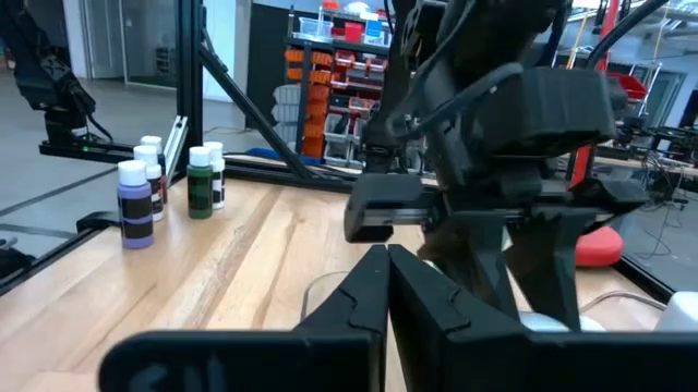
Q: Please tell me how long the purple bottle is. I need it in m. Round it.
A: 0.10
